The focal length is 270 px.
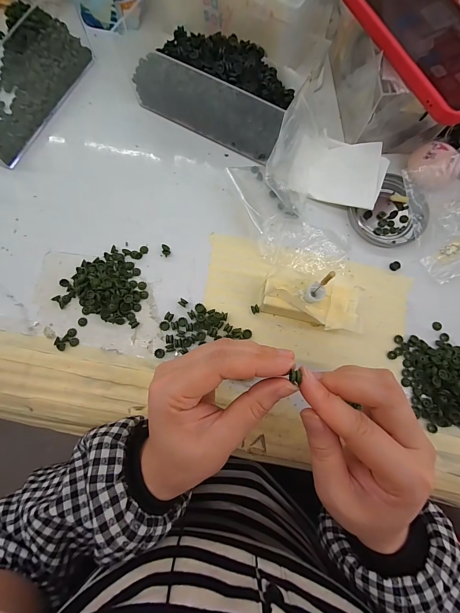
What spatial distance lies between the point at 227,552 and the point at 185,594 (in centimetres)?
4.7

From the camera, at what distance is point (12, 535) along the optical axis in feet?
0.720

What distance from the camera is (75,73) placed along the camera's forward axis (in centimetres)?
30.8

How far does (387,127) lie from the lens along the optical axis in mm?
269

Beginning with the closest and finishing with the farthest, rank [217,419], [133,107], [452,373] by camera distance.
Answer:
[217,419], [452,373], [133,107]

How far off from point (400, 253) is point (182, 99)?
0.267 m

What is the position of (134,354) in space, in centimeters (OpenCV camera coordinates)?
(-8.9, 4.4, 25.4)

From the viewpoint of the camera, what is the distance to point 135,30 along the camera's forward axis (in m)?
0.332

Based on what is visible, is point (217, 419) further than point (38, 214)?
No

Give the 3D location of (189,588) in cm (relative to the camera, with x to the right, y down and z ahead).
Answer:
(-2.5, 17.2, 16.7)

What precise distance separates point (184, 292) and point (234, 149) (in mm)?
170

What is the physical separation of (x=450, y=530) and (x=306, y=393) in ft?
0.568

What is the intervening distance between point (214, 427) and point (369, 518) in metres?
0.107

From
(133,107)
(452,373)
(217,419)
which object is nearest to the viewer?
(217,419)

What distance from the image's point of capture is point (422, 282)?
0.268m

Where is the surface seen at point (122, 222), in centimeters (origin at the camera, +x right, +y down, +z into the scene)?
(-11.0, -8.6, 27.9)

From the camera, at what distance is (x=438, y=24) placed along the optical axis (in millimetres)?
233

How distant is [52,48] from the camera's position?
0.297 m

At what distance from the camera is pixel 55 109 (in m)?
0.300

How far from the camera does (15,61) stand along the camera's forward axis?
305mm

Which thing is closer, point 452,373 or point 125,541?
point 125,541

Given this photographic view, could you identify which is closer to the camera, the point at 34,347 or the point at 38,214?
the point at 34,347

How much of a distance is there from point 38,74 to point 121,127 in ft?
0.317
